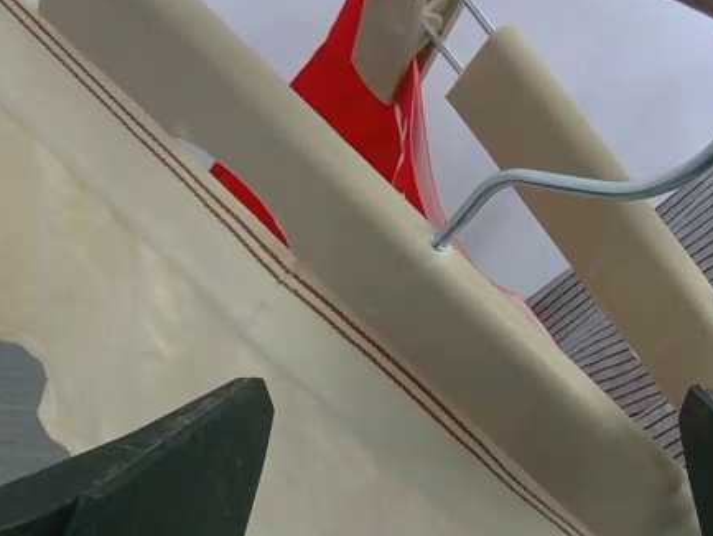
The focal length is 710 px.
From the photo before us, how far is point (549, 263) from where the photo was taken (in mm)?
620

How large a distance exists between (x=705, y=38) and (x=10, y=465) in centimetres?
57.2

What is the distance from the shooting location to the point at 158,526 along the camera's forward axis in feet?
0.338

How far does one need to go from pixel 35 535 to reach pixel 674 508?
0.120m

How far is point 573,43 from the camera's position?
1.464 ft

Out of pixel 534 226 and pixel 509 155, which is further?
pixel 534 226

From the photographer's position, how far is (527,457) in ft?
0.496

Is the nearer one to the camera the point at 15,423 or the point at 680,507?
the point at 680,507

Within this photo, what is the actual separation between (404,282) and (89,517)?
0.265 ft

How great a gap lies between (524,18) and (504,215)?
17.7 centimetres

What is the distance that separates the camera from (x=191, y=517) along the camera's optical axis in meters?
0.113

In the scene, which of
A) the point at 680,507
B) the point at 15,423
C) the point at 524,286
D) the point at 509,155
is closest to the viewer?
the point at 680,507

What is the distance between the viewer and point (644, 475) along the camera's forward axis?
141 mm

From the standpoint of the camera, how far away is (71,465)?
10.4cm

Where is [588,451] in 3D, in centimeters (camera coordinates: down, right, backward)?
(3.9, 4.9, -14.4)

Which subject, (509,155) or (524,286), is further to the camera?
(524,286)

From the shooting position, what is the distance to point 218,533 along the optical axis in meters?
0.124

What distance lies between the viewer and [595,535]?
151 millimetres

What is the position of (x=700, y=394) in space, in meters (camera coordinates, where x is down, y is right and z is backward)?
(0.024, 0.067, -0.128)

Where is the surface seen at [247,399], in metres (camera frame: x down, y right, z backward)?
(0.025, -0.020, -0.139)

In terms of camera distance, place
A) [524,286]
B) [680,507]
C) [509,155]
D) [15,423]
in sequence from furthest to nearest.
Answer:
[524,286], [15,423], [509,155], [680,507]

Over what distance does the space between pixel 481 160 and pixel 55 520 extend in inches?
18.59

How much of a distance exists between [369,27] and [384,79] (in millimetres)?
16
